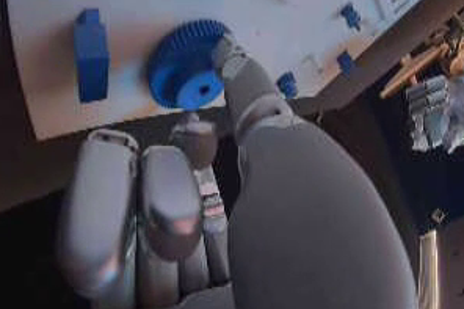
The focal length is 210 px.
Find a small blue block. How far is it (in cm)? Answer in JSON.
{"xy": [90, 52], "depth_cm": 6.0}
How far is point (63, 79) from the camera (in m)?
0.082
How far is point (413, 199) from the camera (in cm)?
223.5
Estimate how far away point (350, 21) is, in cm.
16.0
